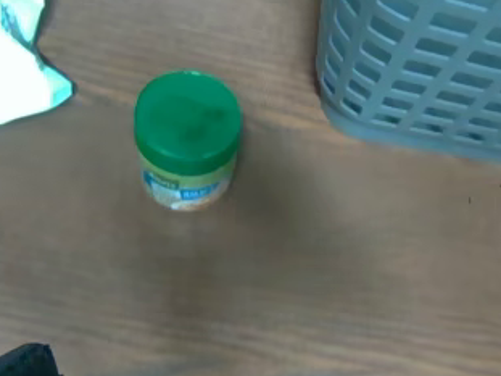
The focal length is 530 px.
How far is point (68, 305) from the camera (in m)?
0.337
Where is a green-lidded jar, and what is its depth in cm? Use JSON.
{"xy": [187, 107], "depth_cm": 32.6}
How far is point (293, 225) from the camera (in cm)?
39.9
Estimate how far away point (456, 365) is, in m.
0.382
